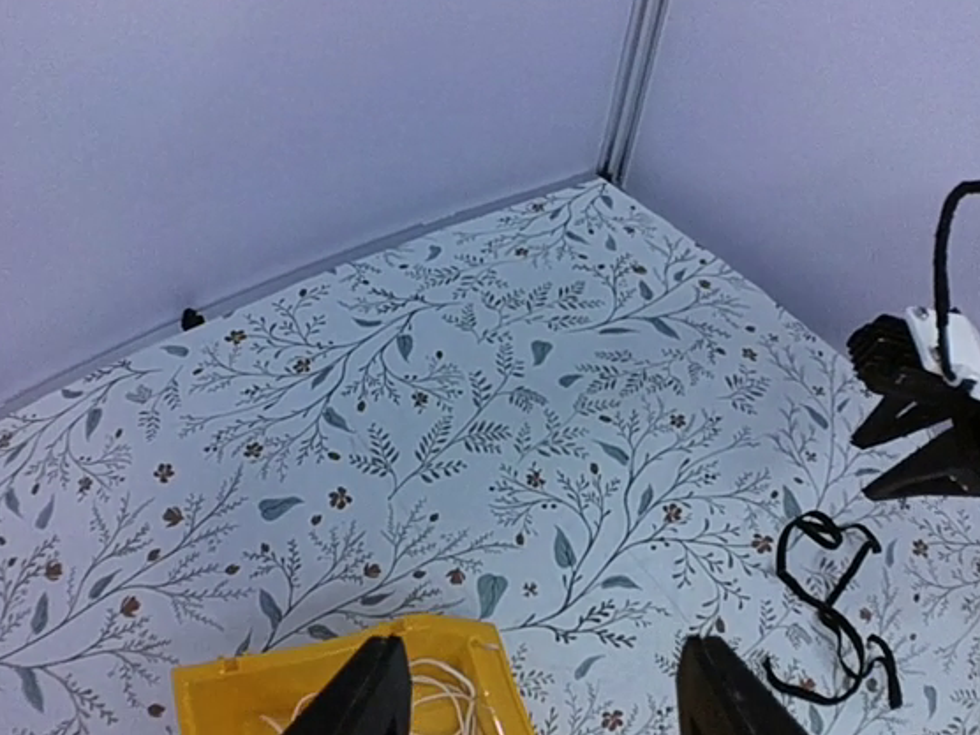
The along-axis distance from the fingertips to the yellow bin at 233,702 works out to 8.3 cm.
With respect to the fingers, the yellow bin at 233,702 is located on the left.
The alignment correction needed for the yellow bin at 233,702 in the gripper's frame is 15.9 cm to the left and 17.6 cm down.
